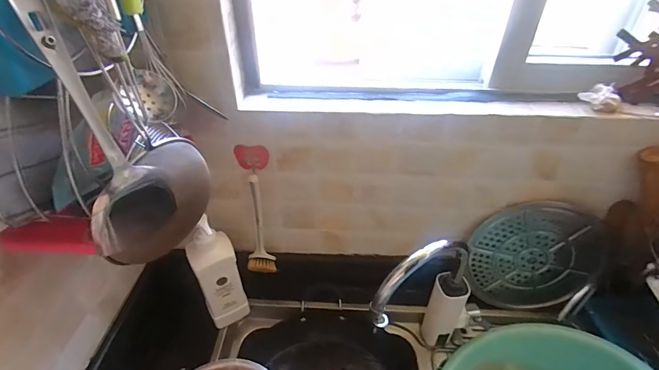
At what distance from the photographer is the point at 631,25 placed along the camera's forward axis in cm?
60.6

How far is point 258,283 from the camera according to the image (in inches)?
34.06

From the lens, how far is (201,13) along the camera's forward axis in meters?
0.527

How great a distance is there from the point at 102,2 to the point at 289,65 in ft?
1.162

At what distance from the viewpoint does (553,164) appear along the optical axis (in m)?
0.656

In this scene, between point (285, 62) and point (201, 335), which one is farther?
point (201, 335)

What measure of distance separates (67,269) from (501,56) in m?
0.794

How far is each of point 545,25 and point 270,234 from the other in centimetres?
71.5

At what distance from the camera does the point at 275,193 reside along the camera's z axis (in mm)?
713

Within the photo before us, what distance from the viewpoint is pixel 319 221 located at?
0.766 m

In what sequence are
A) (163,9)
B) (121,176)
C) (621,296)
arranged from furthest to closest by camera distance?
(621,296) → (163,9) → (121,176)

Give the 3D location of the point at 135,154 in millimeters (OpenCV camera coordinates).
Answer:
(-221, -34, 411)

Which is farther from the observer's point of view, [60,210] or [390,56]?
[390,56]

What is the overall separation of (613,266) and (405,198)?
0.470m

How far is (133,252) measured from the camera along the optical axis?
422 mm

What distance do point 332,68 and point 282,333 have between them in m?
0.580

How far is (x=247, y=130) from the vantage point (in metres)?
0.636

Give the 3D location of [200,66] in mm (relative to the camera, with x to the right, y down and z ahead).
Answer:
(-203, -187, 569)

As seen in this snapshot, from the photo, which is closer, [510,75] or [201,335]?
[510,75]

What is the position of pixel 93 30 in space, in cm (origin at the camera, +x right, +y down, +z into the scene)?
(-21.7, -14.3, 33.2)

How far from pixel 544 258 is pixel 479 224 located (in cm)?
16.9

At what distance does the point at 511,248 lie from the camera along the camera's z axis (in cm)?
74.5

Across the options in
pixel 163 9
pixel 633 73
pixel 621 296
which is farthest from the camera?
pixel 621 296
